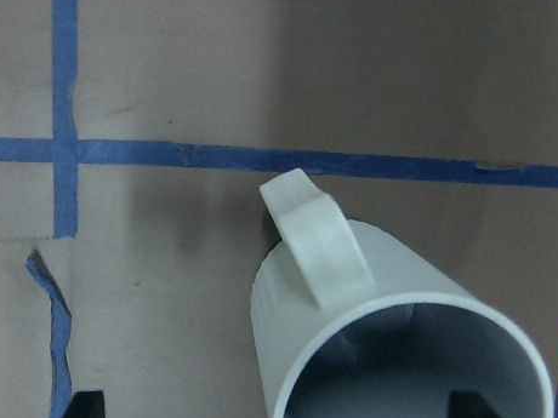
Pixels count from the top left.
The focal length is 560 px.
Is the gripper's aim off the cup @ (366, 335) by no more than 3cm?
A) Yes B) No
B)
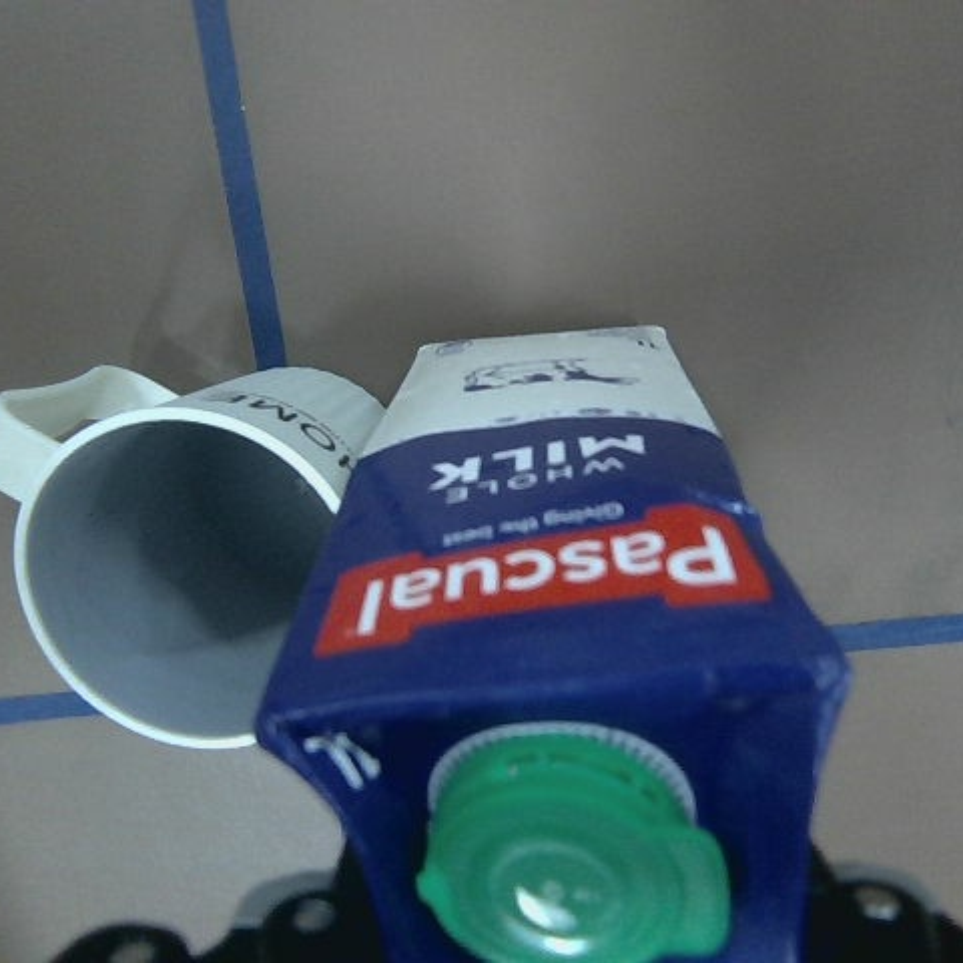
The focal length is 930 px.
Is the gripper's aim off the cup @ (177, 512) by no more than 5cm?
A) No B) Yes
A)
